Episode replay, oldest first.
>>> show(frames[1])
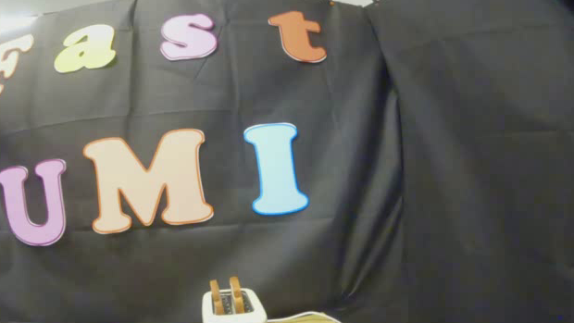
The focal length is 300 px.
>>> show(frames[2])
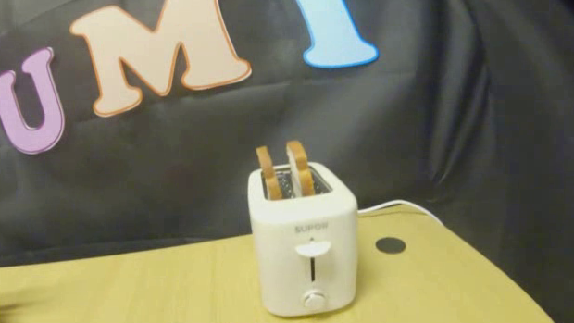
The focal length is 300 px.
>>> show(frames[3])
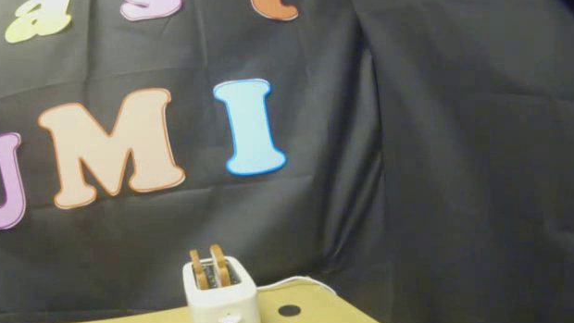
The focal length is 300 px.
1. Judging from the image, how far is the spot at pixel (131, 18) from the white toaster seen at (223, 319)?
38 in
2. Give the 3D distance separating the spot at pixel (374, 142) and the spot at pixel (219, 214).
22 in
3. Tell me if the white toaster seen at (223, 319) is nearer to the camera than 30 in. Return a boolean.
True
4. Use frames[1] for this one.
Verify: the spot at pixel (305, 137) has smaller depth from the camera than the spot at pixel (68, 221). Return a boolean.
False
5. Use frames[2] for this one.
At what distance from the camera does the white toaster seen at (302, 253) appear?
12 in
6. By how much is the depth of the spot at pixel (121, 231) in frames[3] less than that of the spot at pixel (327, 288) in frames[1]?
7 in
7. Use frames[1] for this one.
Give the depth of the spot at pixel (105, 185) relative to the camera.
30 in
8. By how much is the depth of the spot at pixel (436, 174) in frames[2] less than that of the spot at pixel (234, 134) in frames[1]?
9 in
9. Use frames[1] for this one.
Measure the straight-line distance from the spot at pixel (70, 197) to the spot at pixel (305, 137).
30 in
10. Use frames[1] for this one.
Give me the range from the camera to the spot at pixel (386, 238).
36 in
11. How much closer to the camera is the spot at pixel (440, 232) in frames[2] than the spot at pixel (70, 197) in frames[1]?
7 in
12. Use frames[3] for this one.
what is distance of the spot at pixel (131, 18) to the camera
30 in
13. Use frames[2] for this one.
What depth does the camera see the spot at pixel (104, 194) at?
24 in
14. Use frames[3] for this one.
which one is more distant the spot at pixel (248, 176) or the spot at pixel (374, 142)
The spot at pixel (374, 142)
